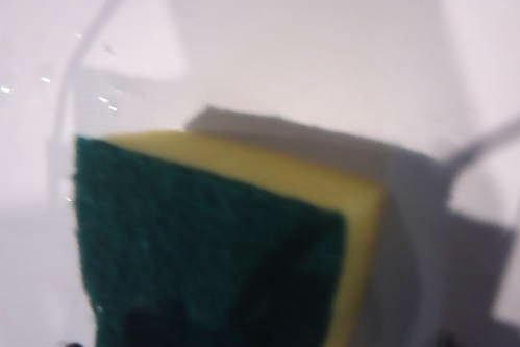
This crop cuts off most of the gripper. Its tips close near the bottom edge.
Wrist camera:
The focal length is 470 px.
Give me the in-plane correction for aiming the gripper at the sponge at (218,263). 7 millimetres left, 20 millimetres up.
